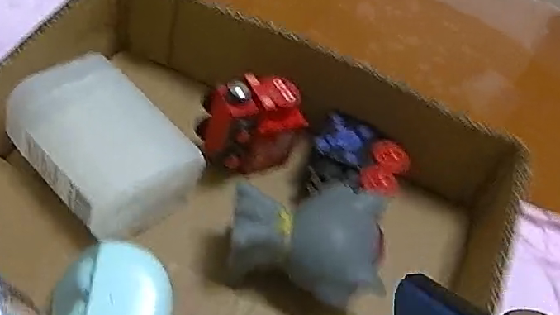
Question: If the red toy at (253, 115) is towed to the right on screen, is it being pulled toward the light blue ball?
[A] yes
[B] no
Answer: B

Question: If the light blue ball slid into the red toy, which way would the red toy get knocked from the camera's view, left or right?
[A] left
[B] right
Answer: B

Question: If the robot must leave behind whichever item appears nearer the bottom of the photo, which of the red toy or the light blue ball does it take?
[A] the red toy
[B] the light blue ball
Answer: A

